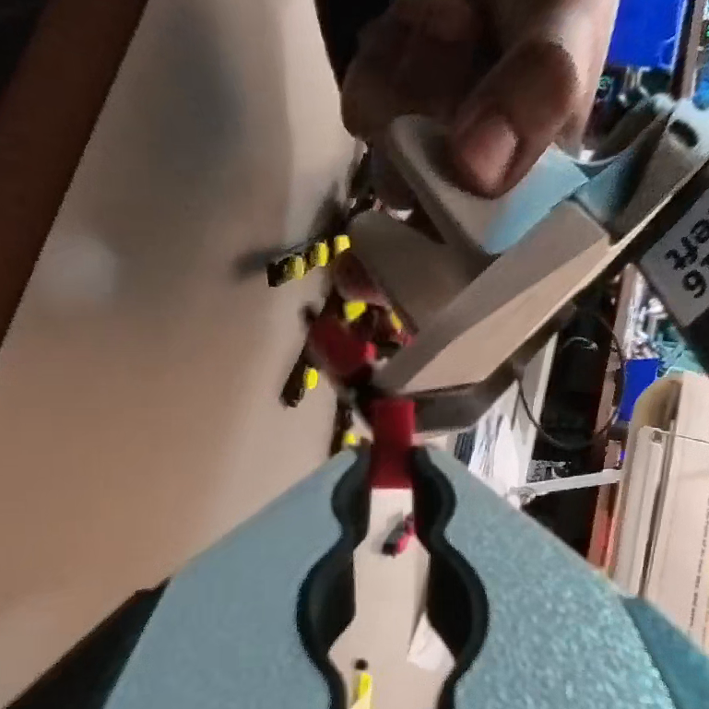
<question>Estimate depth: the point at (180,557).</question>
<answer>I'd estimate 226 millimetres.</answer>
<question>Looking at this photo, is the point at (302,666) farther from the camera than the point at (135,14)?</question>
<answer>no</answer>
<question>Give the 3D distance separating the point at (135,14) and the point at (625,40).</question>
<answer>Best guess: 526 millimetres.</answer>
